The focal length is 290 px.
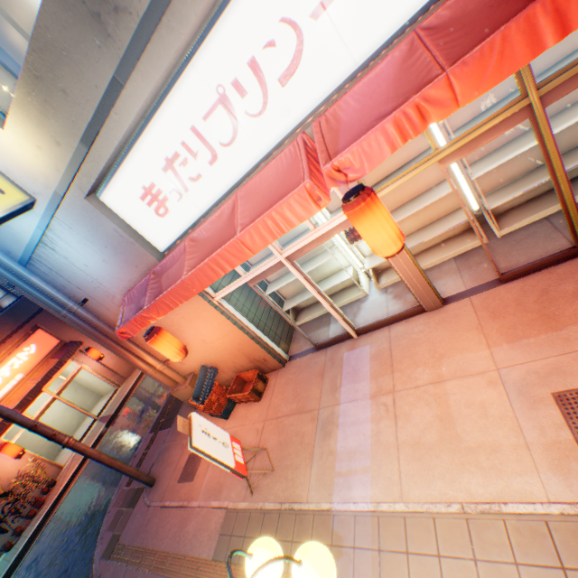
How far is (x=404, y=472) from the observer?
3775mm

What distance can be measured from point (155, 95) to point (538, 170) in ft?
20.4

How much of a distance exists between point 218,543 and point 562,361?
5886 millimetres

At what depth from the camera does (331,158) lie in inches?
119

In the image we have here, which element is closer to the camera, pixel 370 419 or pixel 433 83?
pixel 433 83

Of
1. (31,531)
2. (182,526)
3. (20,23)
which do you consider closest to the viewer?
(20,23)

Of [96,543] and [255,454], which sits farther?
[96,543]

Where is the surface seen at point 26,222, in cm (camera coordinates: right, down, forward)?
(-522, -132, 575)

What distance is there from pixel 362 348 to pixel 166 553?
5.50 m

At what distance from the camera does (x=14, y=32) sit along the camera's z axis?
15.0 ft

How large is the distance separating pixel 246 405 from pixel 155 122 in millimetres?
6160

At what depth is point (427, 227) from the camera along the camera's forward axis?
6.00 metres

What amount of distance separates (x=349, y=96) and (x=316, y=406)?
5.01 m

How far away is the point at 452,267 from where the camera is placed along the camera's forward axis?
5660mm

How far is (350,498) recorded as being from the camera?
13.1 ft

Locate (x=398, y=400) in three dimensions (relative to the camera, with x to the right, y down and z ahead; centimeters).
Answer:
(172, 174, 452)

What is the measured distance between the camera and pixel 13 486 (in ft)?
38.9

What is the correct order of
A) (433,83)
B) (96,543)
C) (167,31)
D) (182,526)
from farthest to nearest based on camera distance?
(96,543)
(182,526)
(167,31)
(433,83)

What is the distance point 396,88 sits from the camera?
112 inches

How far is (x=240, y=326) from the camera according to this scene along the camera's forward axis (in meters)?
6.63

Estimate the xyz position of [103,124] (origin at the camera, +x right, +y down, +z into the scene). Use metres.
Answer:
(-2.67, -2.37, 4.16)

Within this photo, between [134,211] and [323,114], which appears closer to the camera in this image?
[323,114]

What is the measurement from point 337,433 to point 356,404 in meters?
0.58
